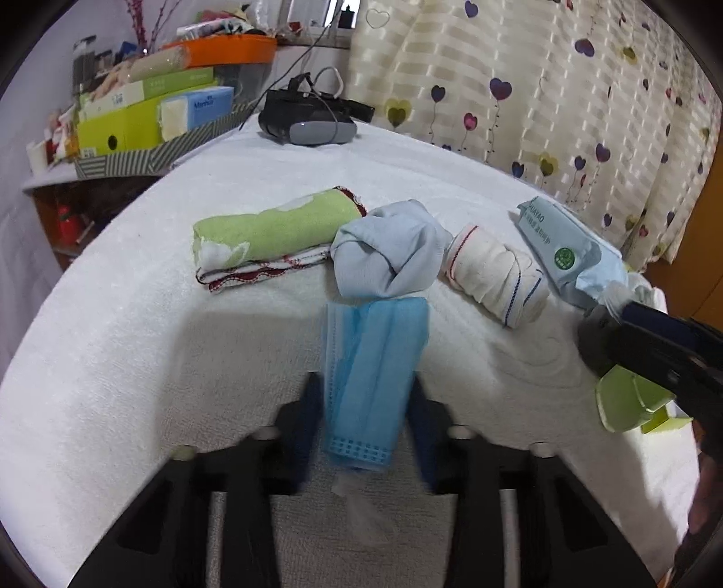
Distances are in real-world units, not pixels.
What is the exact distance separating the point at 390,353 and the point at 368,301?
3.7 centimetres

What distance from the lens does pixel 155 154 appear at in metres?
0.24

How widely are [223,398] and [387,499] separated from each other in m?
0.09

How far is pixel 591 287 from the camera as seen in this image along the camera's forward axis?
191 mm

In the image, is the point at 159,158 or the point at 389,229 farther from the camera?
the point at 159,158

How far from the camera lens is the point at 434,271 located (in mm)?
158

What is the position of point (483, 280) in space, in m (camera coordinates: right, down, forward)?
(0.080, -0.017, 0.169)

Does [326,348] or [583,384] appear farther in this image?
[583,384]

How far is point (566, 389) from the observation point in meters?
0.15

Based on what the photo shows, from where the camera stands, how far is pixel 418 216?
5.87 inches

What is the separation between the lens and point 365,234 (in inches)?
5.73

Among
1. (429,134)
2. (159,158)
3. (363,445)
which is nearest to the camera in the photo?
(363,445)

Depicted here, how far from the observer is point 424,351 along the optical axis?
0.504 ft

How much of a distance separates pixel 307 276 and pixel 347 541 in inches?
5.78

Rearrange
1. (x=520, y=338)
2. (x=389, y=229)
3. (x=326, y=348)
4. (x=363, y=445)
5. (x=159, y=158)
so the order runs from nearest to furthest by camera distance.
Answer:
(x=363, y=445), (x=326, y=348), (x=389, y=229), (x=520, y=338), (x=159, y=158)

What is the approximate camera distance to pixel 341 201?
171 mm

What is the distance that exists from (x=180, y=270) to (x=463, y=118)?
0.71m

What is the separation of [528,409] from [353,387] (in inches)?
4.60

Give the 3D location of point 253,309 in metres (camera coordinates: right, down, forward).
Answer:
(-0.060, 0.001, 0.147)

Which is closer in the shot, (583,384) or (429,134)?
(583,384)

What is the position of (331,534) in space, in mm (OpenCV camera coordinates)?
(-12, 90, 83)

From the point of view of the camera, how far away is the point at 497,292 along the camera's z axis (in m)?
0.17

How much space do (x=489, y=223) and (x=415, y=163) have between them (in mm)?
155
